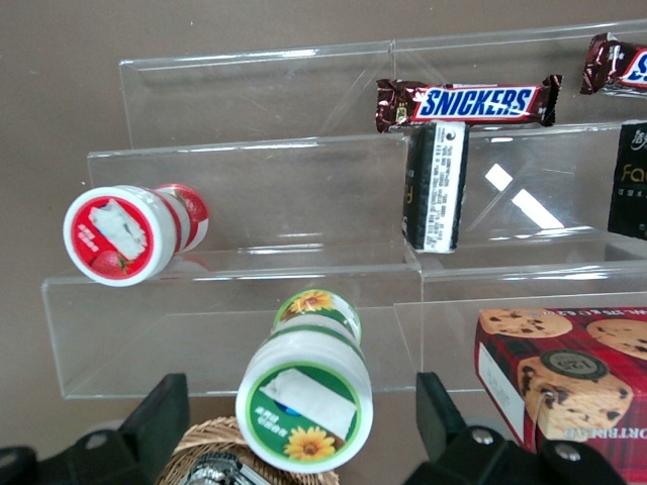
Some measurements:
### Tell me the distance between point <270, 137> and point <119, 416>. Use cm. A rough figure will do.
34 centimeters.

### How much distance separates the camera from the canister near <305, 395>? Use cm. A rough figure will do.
15 centimeters.

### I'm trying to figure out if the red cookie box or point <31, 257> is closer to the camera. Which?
The red cookie box.

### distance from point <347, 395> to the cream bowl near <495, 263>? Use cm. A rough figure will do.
No cream bowl in view.

